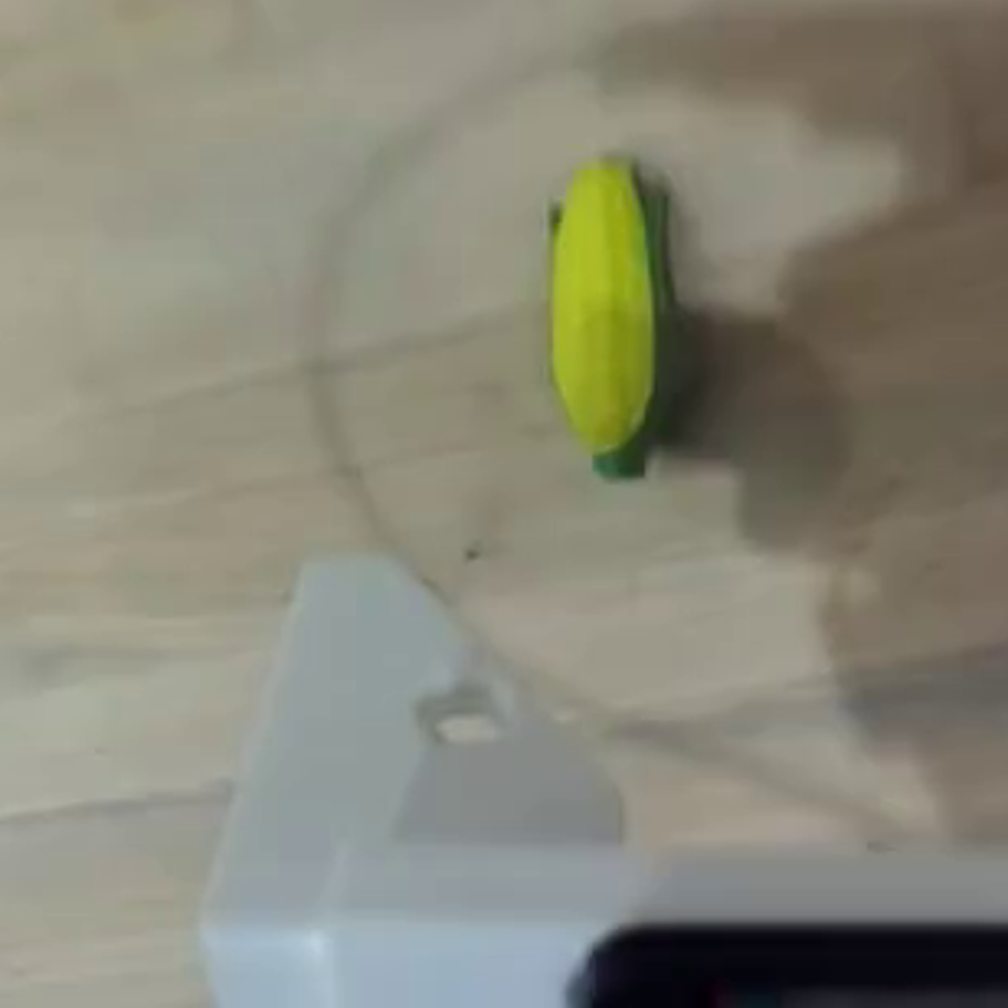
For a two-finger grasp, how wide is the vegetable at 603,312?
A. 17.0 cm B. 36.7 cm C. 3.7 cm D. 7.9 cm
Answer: C.
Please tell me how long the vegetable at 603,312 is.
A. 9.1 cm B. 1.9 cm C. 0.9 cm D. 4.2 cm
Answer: A.
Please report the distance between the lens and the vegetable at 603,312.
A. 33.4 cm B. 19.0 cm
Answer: A.
